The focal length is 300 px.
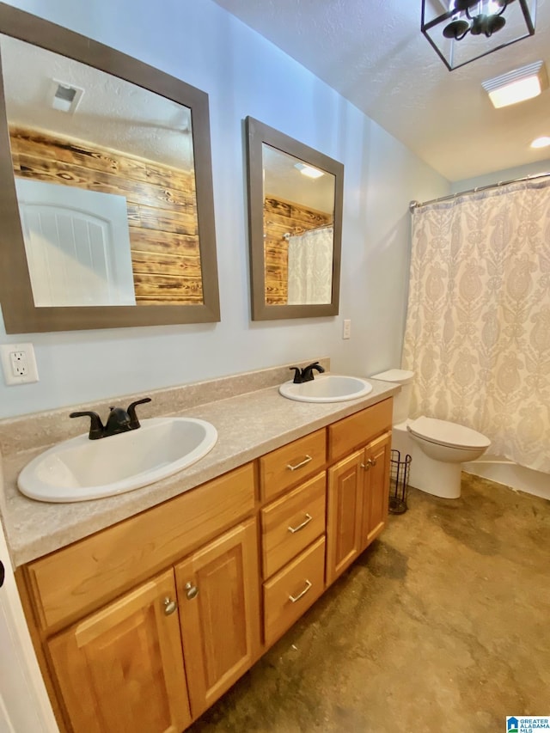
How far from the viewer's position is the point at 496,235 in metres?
1.94

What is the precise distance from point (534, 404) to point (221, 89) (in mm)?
2379

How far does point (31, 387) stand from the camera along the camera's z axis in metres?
0.88

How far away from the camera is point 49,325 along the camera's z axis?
0.88 meters

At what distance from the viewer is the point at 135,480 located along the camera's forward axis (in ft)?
2.21

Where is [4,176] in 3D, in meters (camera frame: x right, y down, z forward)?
(-0.70, -0.49, 0.78)

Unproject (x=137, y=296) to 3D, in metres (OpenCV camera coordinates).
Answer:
(-0.47, -0.24, 1.04)

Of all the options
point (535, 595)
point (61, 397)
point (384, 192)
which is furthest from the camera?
point (384, 192)

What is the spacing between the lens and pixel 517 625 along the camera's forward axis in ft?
4.04

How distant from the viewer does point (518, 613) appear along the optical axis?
1276 millimetres

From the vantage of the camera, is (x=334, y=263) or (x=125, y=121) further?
(x=334, y=263)

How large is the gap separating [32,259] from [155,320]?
0.37m

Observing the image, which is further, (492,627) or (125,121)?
(492,627)

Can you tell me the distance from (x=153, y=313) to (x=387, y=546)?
65.5 inches

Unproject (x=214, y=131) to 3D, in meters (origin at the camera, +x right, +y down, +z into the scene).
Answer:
(-0.23, -0.89, 1.15)

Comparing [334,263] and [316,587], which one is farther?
[334,263]

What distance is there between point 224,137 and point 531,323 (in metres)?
2.01

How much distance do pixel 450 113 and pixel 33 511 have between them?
248cm

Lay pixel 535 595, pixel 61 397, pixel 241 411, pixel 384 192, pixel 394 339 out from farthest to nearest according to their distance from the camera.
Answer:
pixel 394 339, pixel 384 192, pixel 535 595, pixel 241 411, pixel 61 397

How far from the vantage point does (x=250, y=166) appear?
1.24 metres

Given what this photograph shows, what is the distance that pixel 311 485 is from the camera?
1096 millimetres

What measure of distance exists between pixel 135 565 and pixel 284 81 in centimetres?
184

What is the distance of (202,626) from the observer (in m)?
0.82
